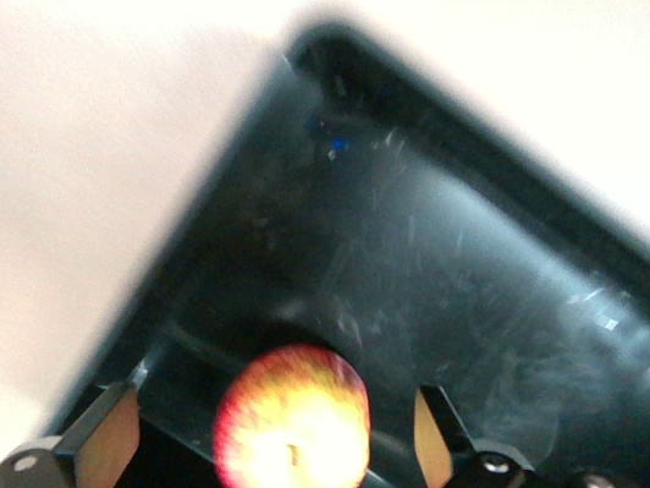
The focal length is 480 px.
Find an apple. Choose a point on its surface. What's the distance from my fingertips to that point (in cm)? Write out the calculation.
Where the fingertips would meet: at (277, 414), depth ≈ 16.4 cm
Apple: at (293, 432), depth ≈ 18.9 cm
Forward = object depth − fingertip depth = 18.9 − 16.4 = 2.5 cm
Right of the fingertips ≈ 0.5 cm
Down from the fingertips ≈ 1.7 cm
Straight-line distance = √(forward² + right² + down²) = √(2.5² + 0.5² + 1.7²) = 3.1 cm
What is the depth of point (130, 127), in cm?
23.8
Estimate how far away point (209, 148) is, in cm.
23.6
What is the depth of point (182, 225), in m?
0.246
